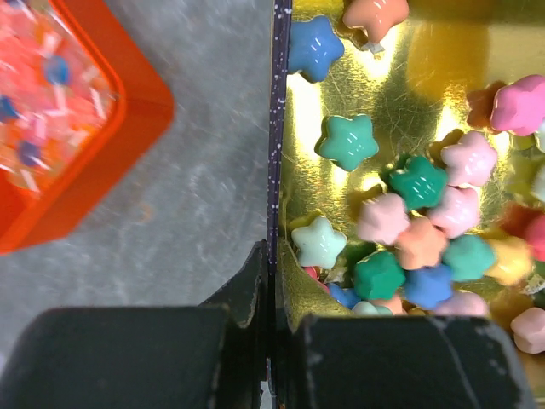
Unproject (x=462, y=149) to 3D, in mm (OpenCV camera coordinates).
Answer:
(97, -29, 173)

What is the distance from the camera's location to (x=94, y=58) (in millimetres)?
193

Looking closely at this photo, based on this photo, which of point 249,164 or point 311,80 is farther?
point 249,164

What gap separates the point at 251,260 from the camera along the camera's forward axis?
0.116 meters

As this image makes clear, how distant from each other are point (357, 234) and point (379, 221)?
1.8 centimetres

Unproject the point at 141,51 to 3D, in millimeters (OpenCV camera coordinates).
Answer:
(-101, -115, 247)

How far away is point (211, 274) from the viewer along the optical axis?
0.851 feet

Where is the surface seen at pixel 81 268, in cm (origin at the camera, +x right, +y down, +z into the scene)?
(-17.8, 5.7, 30.1)

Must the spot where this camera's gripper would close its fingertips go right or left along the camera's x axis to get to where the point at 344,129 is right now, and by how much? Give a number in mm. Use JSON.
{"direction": "right", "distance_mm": 37}

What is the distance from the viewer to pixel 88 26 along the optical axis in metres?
0.207

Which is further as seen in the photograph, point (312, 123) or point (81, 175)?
point (81, 175)

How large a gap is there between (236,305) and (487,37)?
0.179 metres

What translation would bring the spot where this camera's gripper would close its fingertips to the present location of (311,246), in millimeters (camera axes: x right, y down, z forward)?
(21, 4, 39)

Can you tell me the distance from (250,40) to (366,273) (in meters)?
0.166

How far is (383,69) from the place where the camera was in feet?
0.561

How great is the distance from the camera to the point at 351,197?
0.189 m

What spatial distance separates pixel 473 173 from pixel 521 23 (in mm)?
74

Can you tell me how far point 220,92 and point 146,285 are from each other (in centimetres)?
16.9

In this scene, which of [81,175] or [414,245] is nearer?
[414,245]

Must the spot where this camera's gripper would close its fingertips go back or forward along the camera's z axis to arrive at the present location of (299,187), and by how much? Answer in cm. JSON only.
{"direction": "forward", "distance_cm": 4.0}

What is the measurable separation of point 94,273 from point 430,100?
298 millimetres

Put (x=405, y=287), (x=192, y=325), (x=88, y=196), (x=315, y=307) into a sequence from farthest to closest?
1. (x=88, y=196)
2. (x=405, y=287)
3. (x=315, y=307)
4. (x=192, y=325)

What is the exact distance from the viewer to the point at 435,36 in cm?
16.6

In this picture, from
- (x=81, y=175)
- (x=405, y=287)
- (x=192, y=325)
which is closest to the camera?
(x=192, y=325)

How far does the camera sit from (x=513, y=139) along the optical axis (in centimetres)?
17.5

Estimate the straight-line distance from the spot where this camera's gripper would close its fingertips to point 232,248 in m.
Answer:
0.106

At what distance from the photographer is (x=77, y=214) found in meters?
0.273
